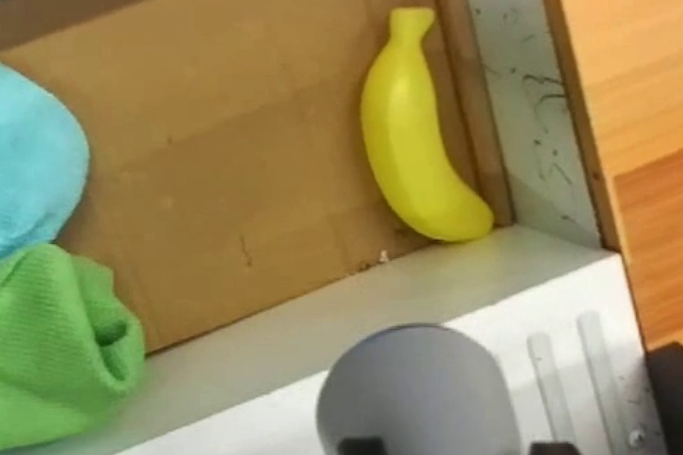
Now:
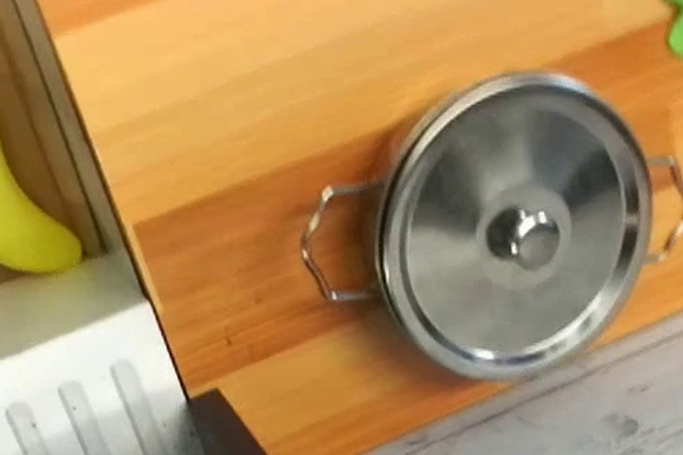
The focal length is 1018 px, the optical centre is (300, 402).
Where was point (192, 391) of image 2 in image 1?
[650, 345]
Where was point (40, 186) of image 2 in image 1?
[460, 158]
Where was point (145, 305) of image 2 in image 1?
[614, 257]
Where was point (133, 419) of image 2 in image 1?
[593, 372]
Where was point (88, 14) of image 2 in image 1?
out of view
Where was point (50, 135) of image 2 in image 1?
[483, 106]
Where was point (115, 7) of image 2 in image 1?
out of view
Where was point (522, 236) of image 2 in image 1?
out of view
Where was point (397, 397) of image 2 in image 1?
out of view
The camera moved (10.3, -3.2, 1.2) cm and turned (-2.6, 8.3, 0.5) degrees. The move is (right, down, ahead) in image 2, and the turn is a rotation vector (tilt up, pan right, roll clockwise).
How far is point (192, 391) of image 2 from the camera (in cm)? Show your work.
Same point in image 1: (650, 345)
Lens distortion: small
Without the rotation = (650, 345) rotated by (2.6, -8.3, -0.5) degrees = (492, 299)
Shift in x = 492 - 192 = 300 px
Pixels from centre = 492 - 300 = 192 px
Depth = (focal length * move right - pixels from centre * move ahead) / shift = (1018 * 10.3 - 192 * 1.2) / 300 = (10485.4 - 230.4) / 300 = 10255 / 300 = 34.2 cm
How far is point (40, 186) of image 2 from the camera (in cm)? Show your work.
Same point in image 1: (460, 158)
Lens distortion: small
Without the rotation = (460, 158) rotated by (2.6, -8.3, -0.5) degrees = (310, 111)
Shift in x = 310 - 40 = 270 px
Pixels from centre = 310 - 300 = 10 px
Depth = (focal length * move right - pixels from centre * move ahead) / shift = (1018 * 10.3 - 10 * 1.2) / 270 = (10485.4 - 12) / 270 = 10473.4 / 270 = 38.8 cm
